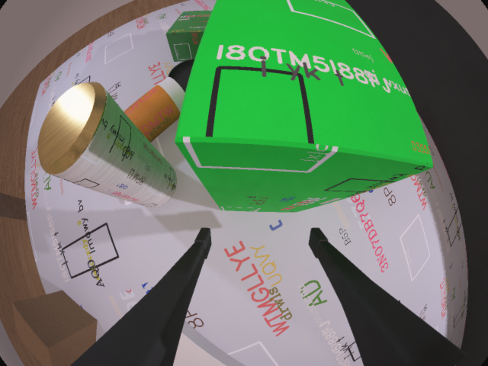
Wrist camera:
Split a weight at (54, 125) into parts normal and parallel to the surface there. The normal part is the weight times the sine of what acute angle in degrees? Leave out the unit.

90

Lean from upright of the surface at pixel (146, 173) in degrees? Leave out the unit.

0

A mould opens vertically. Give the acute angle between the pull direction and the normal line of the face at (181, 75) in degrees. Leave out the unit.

1

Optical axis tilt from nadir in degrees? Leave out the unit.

14

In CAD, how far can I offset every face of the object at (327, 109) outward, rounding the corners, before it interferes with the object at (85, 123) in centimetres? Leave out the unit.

4.8

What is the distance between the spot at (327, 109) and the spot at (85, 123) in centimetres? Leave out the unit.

8.9

